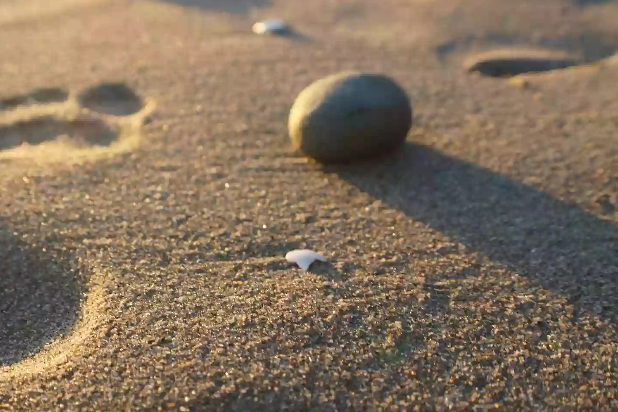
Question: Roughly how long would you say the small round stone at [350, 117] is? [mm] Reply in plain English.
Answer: From one end to the other, the small round stone at [350, 117] is roughly 52 millimeters.

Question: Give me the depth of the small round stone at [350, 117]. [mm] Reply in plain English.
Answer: The z-distance from the camera to the small round stone at [350, 117] is 453 millimeters.

